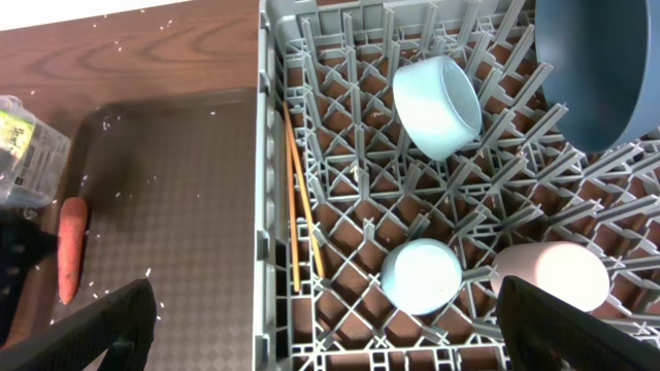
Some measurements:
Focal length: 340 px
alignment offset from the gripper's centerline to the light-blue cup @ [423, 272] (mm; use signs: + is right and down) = 82, 119
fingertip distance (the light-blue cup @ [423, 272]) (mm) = 215
